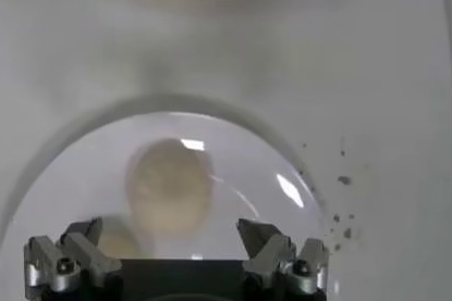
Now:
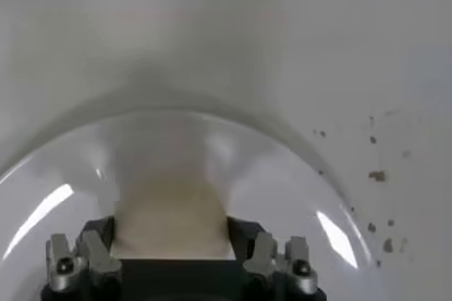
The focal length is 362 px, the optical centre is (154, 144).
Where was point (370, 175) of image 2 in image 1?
[339, 179]
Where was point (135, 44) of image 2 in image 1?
[173, 64]
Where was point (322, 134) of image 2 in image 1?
[304, 145]
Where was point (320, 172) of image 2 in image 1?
[301, 172]
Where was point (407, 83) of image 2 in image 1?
[373, 113]
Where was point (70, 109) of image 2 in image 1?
[121, 106]
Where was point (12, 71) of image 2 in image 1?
[83, 74]
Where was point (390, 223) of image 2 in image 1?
[351, 216]
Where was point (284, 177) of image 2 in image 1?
[273, 172]
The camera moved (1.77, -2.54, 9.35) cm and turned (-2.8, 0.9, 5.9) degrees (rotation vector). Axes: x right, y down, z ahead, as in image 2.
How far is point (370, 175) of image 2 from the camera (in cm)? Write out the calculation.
In image 1: (339, 179)
Lens distortion: small
Without the rotation = (339, 179) rotated by (2.8, -0.9, -5.9) degrees = (333, 142)
Parallax in x = 333 - 370 = -37 px
Pixels from centre = 333 - 154 = 179 px
Depth = (focal length × move right - pixels from centre × move ahead) / parallax = (362 × 1.77 - 179 × 9.35) / (-37) = (640.74 - 1673.65) / (-37) = -1032.91 / (-37) = 27.9 cm
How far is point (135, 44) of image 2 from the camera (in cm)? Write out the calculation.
In image 1: (173, 64)
Lens distortion: small
Without the rotation = (173, 64) rotated by (2.8, -0.9, -5.9) degrees = (158, 44)
Parallax in x = 158 - 135 = 23 px
Pixels from centre = 158 - 154 = 4 px
Depth = (focal length × move right - pixels from centre × move ahead) / parallax = (362 × 1.77 - 4 × 9.35) / 23 = (640.74 - 37.4) / 23 = 603.34 / 23 = 26.2 cm
